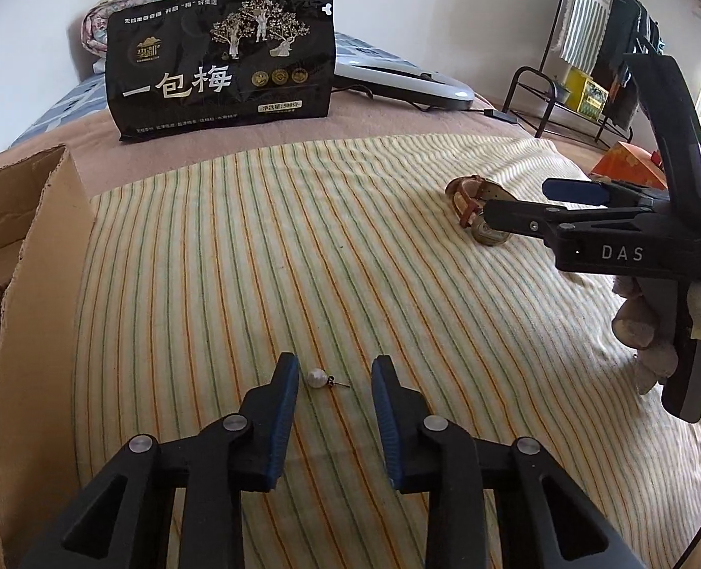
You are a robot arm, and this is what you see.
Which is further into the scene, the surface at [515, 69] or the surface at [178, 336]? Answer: the surface at [515, 69]
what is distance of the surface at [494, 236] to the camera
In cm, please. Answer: 20.2 cm
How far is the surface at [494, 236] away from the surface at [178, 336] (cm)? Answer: 20.3 cm
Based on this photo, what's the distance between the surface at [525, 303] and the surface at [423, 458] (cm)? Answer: 14.3 cm
